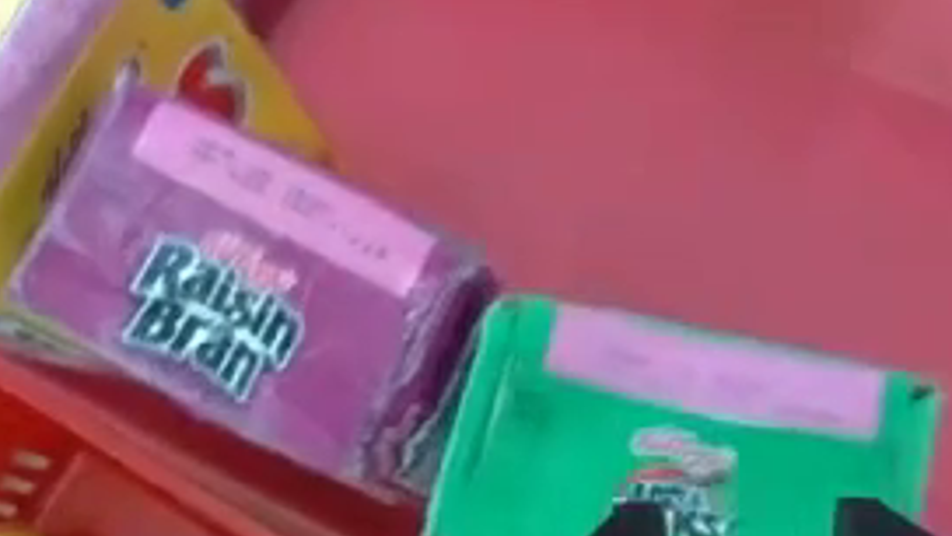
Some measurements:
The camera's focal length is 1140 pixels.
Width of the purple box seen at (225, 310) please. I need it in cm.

4.3 centimetres

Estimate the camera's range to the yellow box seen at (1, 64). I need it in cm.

18.2 centimetres

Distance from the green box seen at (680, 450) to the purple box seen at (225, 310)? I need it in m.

0.076 metres

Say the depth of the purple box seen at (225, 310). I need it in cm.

18.1 centimetres

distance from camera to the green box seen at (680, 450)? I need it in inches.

6.9 inches

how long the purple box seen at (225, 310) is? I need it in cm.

7.1 centimetres

